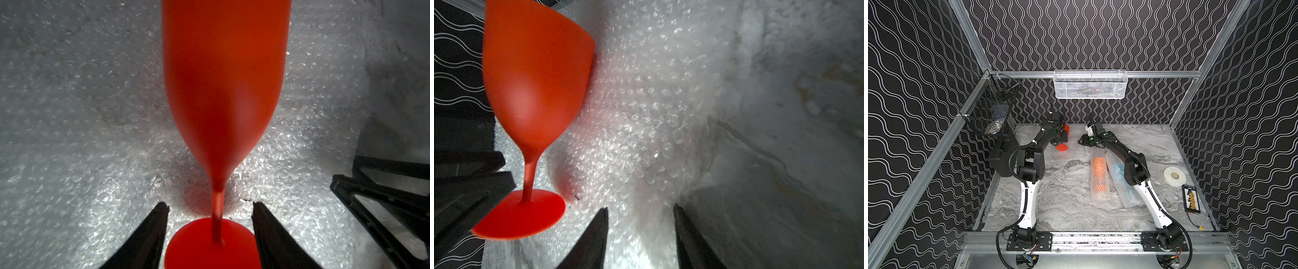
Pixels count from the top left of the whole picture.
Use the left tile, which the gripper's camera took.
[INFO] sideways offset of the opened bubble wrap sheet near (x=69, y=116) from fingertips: Left 13.0 centimetres.
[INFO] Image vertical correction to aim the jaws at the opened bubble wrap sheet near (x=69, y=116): Up.
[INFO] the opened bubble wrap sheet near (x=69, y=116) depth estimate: 13.7 centimetres.
